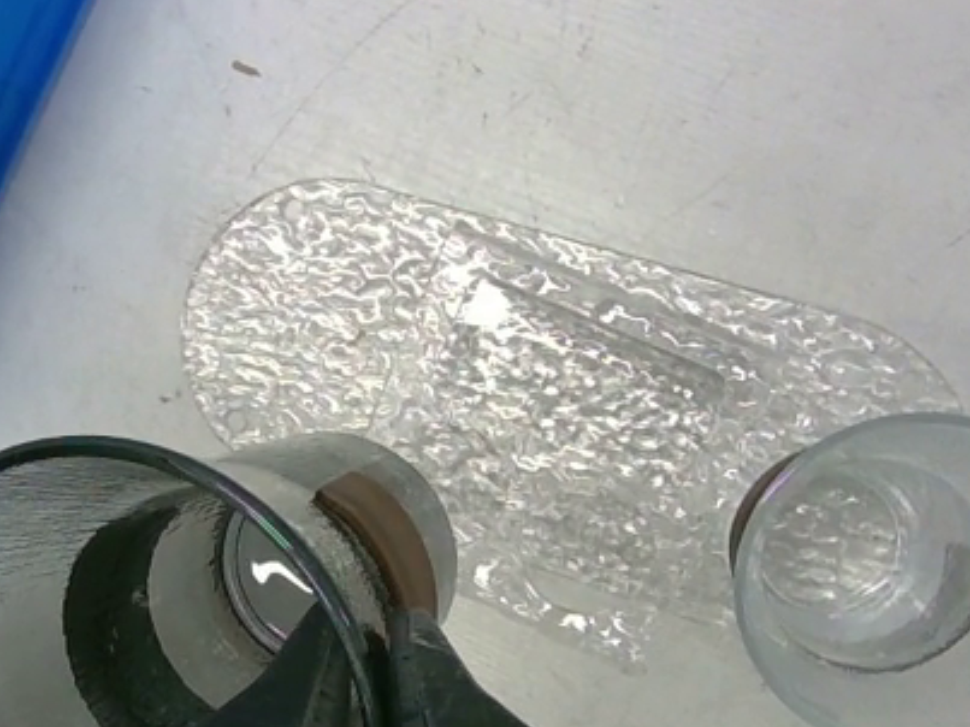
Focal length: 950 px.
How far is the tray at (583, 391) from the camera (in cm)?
34.9
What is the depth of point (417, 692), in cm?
10.3
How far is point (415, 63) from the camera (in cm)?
35.0
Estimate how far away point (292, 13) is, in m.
0.359
